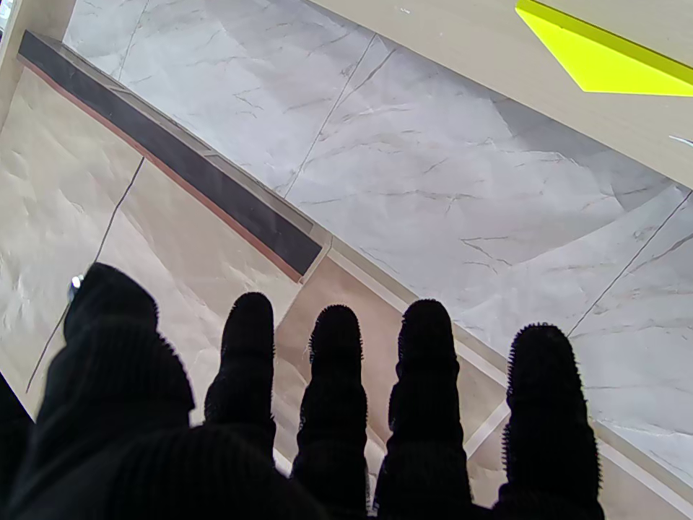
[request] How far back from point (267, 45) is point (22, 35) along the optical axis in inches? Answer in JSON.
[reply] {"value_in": 8.6}
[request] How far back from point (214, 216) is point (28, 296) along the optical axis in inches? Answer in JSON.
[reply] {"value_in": 6.9}
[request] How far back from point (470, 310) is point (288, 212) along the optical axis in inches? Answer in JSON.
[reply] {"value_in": 3.9}
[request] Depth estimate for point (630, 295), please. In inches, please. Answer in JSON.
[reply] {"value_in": 19.7}
